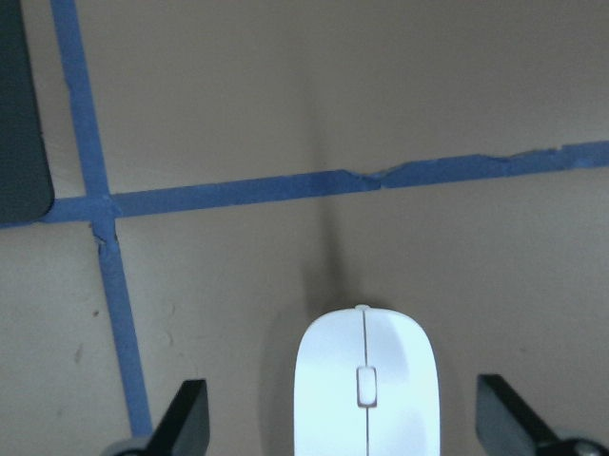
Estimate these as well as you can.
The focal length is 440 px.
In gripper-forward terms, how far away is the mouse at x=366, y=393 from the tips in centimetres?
1.1
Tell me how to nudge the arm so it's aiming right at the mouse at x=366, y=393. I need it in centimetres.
right: 1.2 and down: 0.8
